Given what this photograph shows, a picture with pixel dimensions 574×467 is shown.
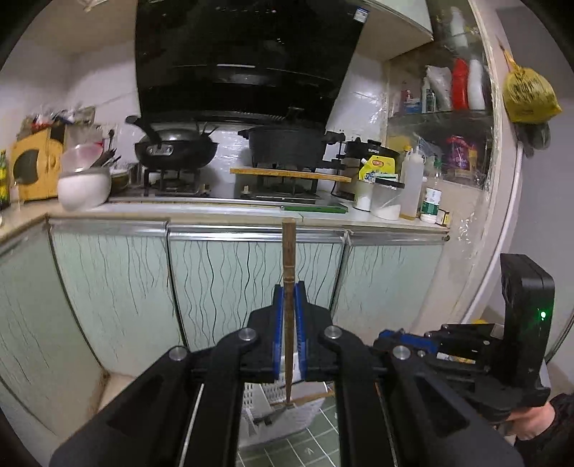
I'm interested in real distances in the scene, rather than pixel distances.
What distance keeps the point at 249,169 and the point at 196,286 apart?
0.373 meters

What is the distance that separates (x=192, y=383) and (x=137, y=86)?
43.20 inches

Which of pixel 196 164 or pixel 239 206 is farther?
pixel 196 164

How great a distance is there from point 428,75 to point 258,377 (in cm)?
121.3

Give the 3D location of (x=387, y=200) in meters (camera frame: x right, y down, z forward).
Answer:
(0.317, -0.117, 0.631)

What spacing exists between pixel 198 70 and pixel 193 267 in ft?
2.532

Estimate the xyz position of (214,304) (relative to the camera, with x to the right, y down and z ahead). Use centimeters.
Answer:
(-19.7, 18.2, 56.2)

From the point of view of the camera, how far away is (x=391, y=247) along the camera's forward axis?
23.62 inches

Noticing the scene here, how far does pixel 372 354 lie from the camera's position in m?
0.070

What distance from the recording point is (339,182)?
991 millimetres

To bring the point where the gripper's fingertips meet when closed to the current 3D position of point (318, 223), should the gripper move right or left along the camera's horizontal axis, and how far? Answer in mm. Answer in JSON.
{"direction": "right", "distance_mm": 78}

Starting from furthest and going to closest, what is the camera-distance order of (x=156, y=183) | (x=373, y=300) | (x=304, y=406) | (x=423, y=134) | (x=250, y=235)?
(x=423, y=134) > (x=156, y=183) > (x=373, y=300) > (x=250, y=235) > (x=304, y=406)

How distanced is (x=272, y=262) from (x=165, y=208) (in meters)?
0.304

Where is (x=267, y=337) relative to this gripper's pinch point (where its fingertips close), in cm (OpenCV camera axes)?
(-0.7, 0.4, -5.0)

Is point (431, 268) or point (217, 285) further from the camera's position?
point (431, 268)

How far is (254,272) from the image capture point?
55.2 cm

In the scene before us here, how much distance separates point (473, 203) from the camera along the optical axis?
21.04 inches

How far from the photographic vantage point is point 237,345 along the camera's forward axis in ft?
0.238

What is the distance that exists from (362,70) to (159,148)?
1.103 m

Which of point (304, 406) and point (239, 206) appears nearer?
point (304, 406)

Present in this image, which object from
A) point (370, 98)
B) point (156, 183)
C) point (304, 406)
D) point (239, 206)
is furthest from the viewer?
point (370, 98)

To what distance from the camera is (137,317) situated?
0.527 meters

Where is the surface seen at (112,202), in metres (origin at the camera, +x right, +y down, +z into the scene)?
(-0.502, -0.101, 0.484)

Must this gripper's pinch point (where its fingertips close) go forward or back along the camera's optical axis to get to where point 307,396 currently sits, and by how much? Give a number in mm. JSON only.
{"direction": "forward", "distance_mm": 122}

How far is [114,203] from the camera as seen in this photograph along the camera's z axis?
478 mm

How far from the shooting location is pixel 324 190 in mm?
1097

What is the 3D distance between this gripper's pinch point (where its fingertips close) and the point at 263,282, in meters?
0.449
